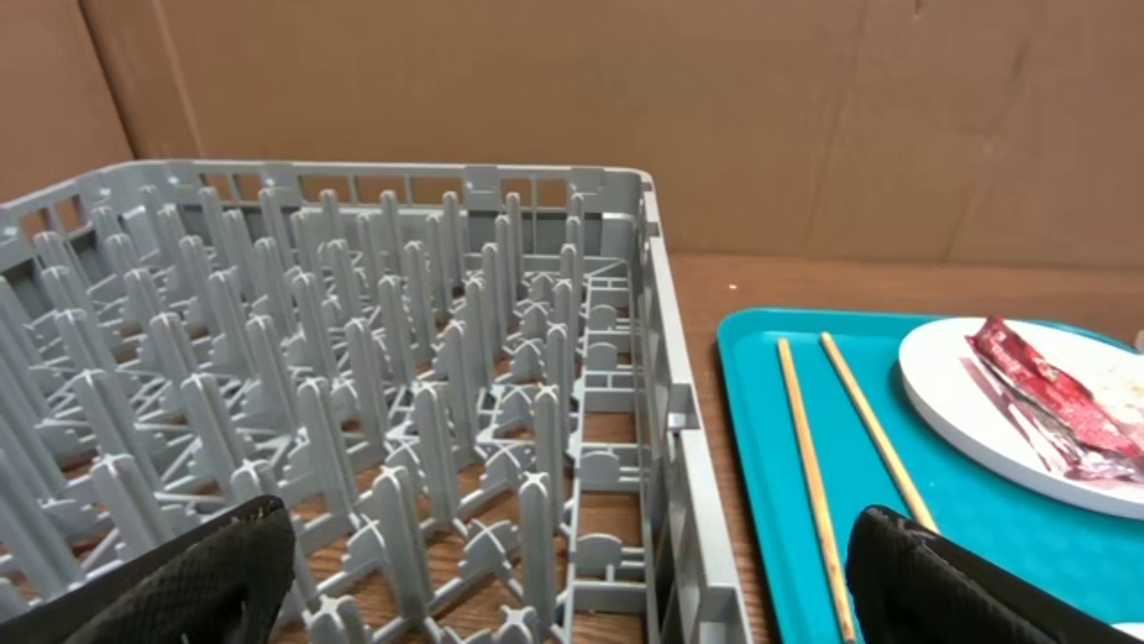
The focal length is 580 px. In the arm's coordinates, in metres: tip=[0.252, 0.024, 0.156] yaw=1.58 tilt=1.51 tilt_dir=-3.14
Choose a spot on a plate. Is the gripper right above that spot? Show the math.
Plate: at (951, 390)
Spot straight below the gripper: below the image
Offset right in the image ≈ 0.257 m
Offset up in the image ≈ 0.247 m
Image right, in the arm's axes = (cos(yaw), sin(yaw)) = (cos(1.58), sin(1.58)) = (-0.009, 1.000)
Image up, in the arm's axes = (-sin(yaw), cos(yaw)) = (-1.000, -0.009)
Move = offset right × image right + offset up × image up = 0.257 × (-0.009, 1.000) + 0.247 × (-1.000, -0.009) = (-0.249, 0.255) m
Goal = tip + move = (0.252, 0.024) + (-0.249, 0.255) = (0.003, 0.279) m
Distance to move = √((-0.249)² + 0.255²) = 0.356 m
Lined up (within 0.02 m)? 0.356 ≥ 0.02, so no
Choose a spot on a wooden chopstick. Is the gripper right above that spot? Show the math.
Wooden chopstick: at (819, 508)
Spot straight below the gripper: below the image
Offset right in the image ≈ 0.133 m
Offset up in the image ≈ 0.149 m
Image right, in the arm's axes = (cos(yaw), sin(yaw)) = (cos(1.58), sin(1.58)) = (-0.009, 1.000)
Image up, in the arm's axes = (-sin(yaw), cos(yaw)) = (-1.000, -0.009)
Move = offset right × image right + offset up × image up = 0.133 × (-0.009, 1.000) + 0.149 × (-1.000, -0.009) = (-0.150, 0.132) m
Goal = tip + move = (0.252, 0.024) + (-0.150, 0.132) = (0.102, 0.156) m
Distance to move = √((-0.150)² + 0.132²) = 0.200 m
Lined up (within 0.02 m)? 0.200 ≥ 0.02, so no
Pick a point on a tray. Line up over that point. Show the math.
Tray: at (1069, 548)
Spot straight below the gripper: below the image
Offset right in the image ≈ 0.252 m
Offset up in the image ≈ 0.127 m
Image right, in the arm's axes = (cos(yaw), sin(yaw)) = (cos(1.58), sin(1.58)) = (-0.009, 1.000)
Image up, in the arm's axes = (-sin(yaw), cos(yaw)) = (-1.000, -0.009)
Move = offset right × image right + offset up × image up = 0.252 × (-0.009, 1.000) + 0.127 × (-1.000, -0.009) = (-0.129, 0.251) m
Goal = tip + move = (0.252, 0.024) + (-0.129, 0.251) = (0.123, 0.275) m
Distance to move = √((-0.129)² + 0.251²) = 0.282 m
Lined up to begin with (within 0.02 m)? 0.282 ≥ 0.02, so no
